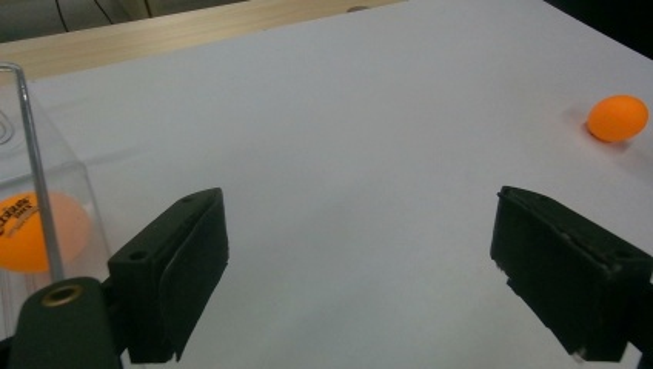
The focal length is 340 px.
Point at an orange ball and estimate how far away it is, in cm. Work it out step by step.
Pixel: (618, 119)
Opposite edges: (617, 96), (617, 140)
Apparent span = 140 − 96 = 44 px
Physical span ≈ 3.8 cm
Depth = focal length × physical span / apparent span = 340 × 3.8 / 44 = 29.4 cm
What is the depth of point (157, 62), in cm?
29.3
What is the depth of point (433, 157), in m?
0.265
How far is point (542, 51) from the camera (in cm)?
38.6
